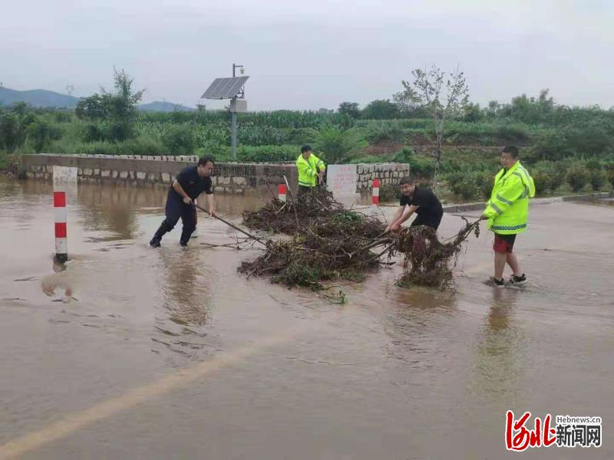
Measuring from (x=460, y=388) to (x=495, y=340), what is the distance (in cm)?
124

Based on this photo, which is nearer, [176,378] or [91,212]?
[176,378]

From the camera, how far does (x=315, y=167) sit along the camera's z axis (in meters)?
13.3

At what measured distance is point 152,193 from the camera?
723 inches

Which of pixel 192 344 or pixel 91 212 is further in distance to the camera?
pixel 91 212

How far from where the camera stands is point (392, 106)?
65.1 metres

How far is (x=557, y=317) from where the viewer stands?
6.43m

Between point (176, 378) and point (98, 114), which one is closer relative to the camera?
point (176, 378)

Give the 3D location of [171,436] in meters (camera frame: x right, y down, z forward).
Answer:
(-0.77, 1.17, 3.72)

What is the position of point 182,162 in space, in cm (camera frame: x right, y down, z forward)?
(-362, -197, 1908)

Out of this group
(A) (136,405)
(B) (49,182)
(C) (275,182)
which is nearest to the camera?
(A) (136,405)

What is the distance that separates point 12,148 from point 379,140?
23617 mm

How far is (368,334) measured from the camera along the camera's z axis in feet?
18.7

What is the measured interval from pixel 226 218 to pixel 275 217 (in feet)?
6.94

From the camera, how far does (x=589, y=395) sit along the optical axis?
441 cm

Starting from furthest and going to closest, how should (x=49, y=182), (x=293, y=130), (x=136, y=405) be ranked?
(x=293, y=130) > (x=49, y=182) > (x=136, y=405)

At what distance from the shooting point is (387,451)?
3623 millimetres

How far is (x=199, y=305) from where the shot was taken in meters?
6.49

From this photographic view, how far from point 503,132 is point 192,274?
4238 cm

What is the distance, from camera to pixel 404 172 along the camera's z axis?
22.0 m

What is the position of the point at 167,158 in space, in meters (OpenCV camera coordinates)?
(-4.81, -2.48, 22.67)

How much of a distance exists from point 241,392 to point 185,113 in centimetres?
4954

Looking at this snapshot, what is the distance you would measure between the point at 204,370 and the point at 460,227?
28.8ft
